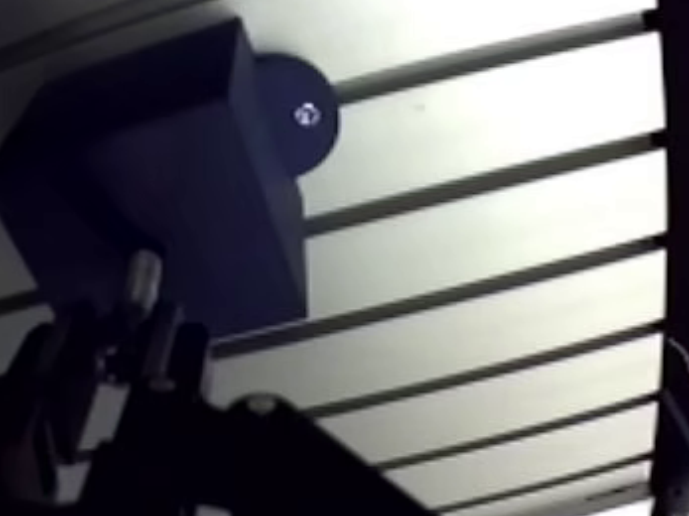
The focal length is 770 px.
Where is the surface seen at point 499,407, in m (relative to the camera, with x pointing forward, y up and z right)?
(0.360, -0.072, 0.076)

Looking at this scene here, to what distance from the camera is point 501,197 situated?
292 millimetres

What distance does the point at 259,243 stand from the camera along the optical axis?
0.21 metres

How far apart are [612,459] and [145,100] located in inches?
12.57

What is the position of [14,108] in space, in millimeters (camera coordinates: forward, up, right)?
(251, 54, -117)

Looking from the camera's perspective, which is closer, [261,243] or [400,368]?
[261,243]

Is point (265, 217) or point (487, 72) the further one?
point (487, 72)

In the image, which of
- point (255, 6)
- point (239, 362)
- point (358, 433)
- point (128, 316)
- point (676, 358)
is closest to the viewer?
point (128, 316)

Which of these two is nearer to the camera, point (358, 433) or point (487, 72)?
point (487, 72)

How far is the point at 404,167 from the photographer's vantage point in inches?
11.07

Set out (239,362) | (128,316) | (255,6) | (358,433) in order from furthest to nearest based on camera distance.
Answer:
(358,433)
(239,362)
(255,6)
(128,316)

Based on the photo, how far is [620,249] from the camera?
1.037 feet

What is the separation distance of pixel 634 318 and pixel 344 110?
0.557ft

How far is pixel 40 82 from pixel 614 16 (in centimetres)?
20.9

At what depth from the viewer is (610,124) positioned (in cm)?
27.6

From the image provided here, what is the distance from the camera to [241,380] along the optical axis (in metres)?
0.34

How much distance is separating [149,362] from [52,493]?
0.03m

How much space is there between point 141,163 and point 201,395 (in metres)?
0.07

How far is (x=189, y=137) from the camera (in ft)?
0.63

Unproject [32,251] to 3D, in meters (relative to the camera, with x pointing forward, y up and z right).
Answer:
(0.205, 0.002, -0.089)

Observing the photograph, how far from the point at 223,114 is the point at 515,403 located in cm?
23.2

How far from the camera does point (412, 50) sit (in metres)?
0.25

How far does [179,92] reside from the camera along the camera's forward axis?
19.9 cm
